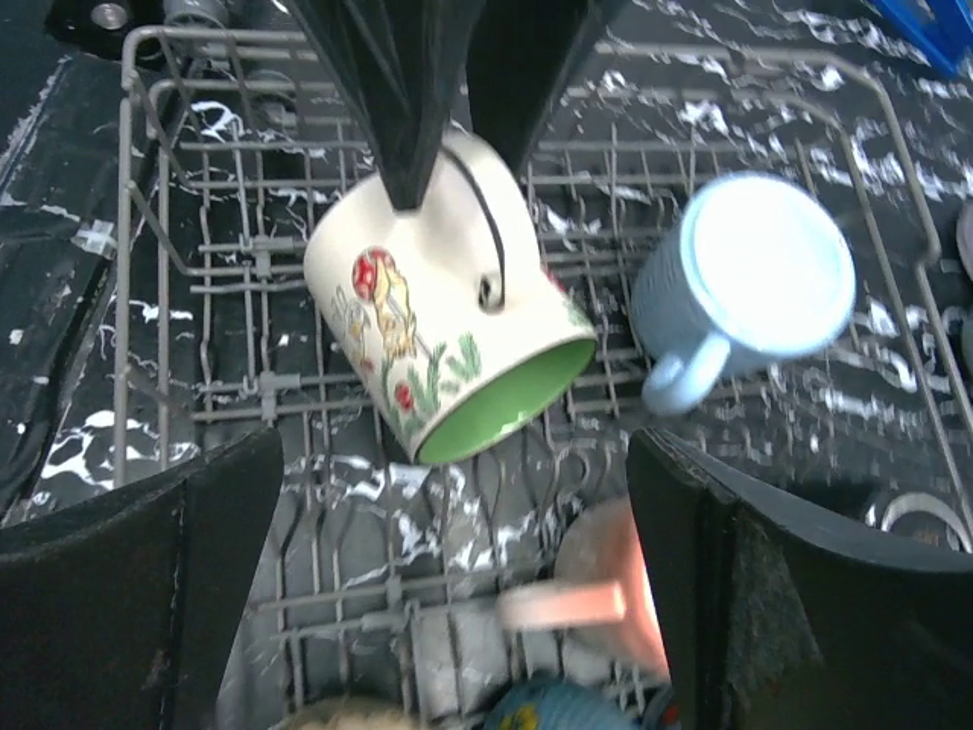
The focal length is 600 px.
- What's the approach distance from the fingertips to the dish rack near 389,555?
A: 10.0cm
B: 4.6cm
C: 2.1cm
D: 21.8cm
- B: 4.6cm
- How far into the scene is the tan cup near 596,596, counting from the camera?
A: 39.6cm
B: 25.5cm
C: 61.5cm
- B: 25.5cm
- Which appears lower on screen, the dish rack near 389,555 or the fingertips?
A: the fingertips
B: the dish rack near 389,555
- B: the dish rack near 389,555
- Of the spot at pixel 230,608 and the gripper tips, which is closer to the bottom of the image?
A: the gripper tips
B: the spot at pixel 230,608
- B: the spot at pixel 230,608
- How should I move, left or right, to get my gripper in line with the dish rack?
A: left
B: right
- A: left
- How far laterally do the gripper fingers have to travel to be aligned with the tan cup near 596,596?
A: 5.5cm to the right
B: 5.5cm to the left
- A: 5.5cm to the right
